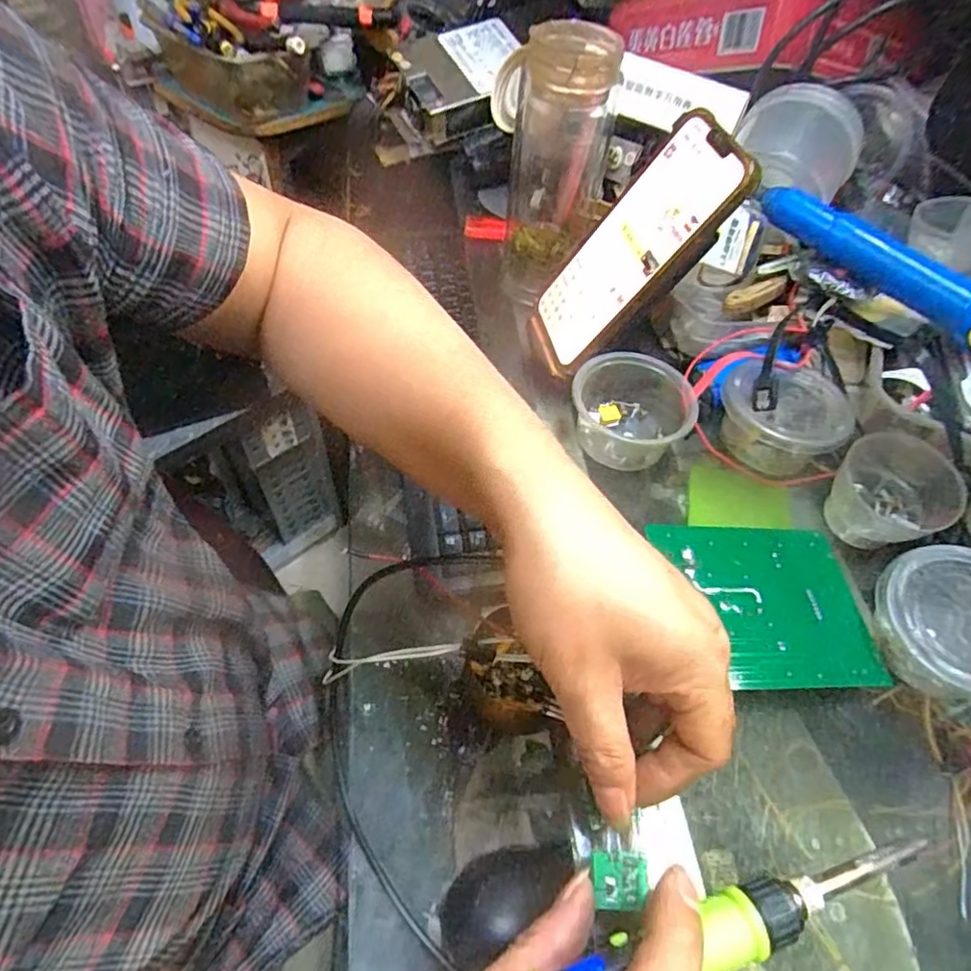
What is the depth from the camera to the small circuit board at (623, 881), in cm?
25.4
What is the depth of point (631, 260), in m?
0.383
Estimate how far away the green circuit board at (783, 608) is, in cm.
33.2
